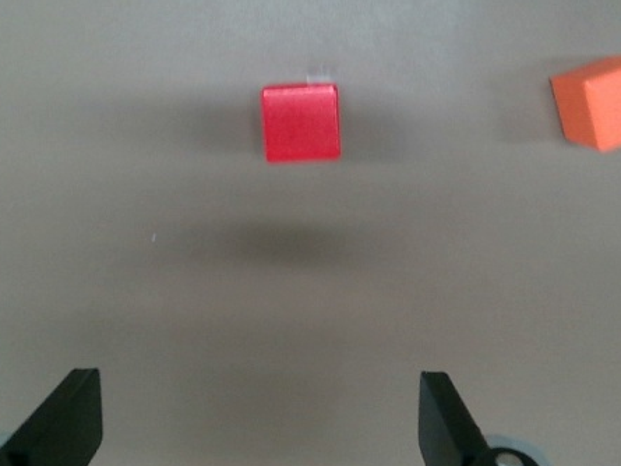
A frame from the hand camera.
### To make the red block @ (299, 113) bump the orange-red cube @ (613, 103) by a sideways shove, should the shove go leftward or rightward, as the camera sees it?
rightward

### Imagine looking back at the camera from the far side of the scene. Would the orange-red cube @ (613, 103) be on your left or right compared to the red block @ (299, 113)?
left

